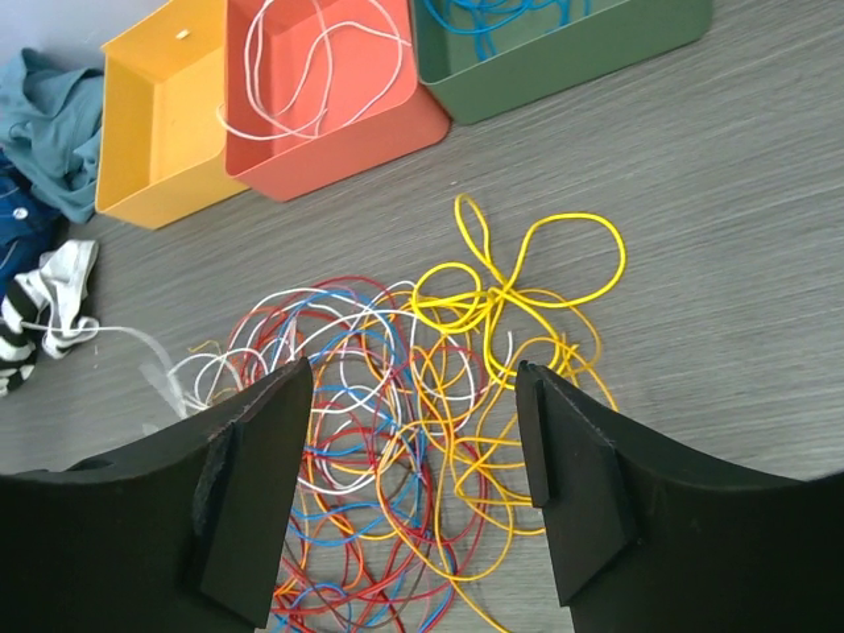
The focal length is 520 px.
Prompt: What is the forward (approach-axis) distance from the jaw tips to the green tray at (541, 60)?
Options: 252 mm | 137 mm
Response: 252 mm

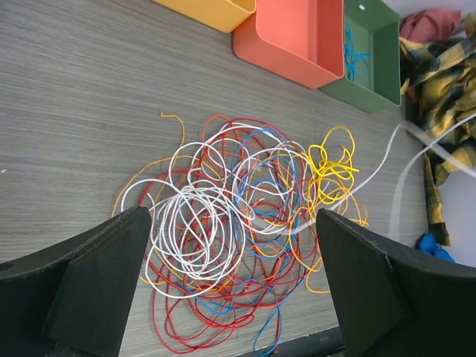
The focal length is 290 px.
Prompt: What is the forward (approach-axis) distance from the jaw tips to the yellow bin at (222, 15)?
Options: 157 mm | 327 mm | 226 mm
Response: 327 mm

